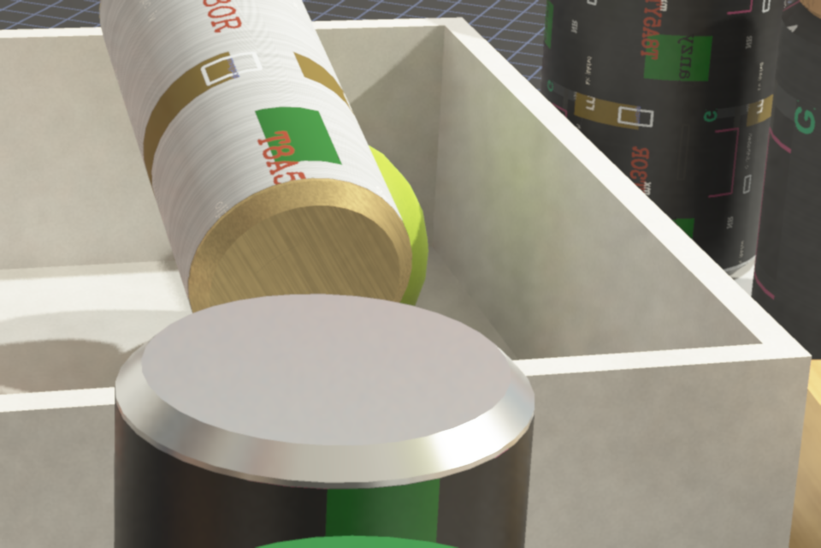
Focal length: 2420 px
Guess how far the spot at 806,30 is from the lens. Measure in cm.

66.6

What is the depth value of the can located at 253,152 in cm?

55.5

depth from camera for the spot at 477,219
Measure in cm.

71.3

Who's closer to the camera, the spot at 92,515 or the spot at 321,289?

spot at 92,515

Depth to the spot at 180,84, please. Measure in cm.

58.7

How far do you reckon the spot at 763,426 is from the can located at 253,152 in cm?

13.2

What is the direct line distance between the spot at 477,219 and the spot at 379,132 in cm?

5.0

